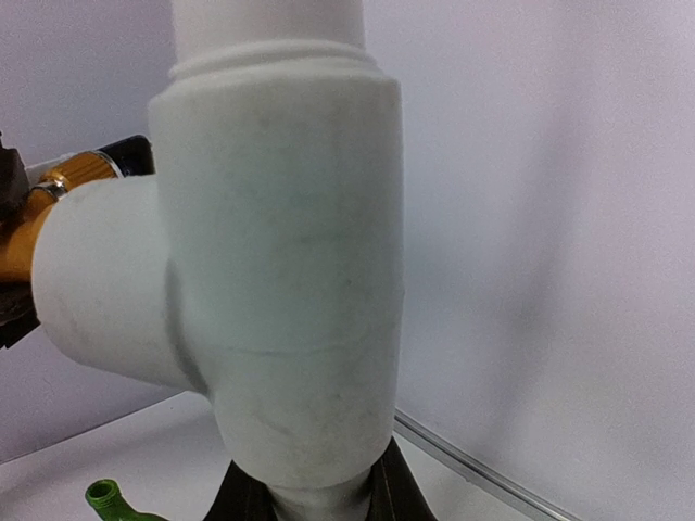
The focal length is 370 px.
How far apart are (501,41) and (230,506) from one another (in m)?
0.437

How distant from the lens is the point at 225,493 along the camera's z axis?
0.223ft

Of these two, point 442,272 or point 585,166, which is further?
point 442,272

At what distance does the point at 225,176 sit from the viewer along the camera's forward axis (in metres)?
0.048

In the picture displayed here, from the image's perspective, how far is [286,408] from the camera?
0.060 meters

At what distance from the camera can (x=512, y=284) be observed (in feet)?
1.332

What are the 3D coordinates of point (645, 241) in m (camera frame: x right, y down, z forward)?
(0.290, -0.019, 0.273)

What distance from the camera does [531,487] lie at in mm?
427

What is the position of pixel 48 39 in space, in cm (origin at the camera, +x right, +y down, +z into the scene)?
(-43.3, -32.9, 36.9)

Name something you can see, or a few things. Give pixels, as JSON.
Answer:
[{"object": "brass faucet", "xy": [49, 207]}]

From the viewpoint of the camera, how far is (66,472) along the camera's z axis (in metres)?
0.435

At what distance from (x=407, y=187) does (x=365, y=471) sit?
0.454m

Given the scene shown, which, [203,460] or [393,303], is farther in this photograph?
[203,460]

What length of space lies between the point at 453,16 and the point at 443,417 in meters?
0.563

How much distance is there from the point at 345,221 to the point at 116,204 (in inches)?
1.74

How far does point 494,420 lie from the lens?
0.464 metres

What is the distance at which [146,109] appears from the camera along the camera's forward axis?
20.27 inches

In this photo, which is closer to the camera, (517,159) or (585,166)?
(585,166)
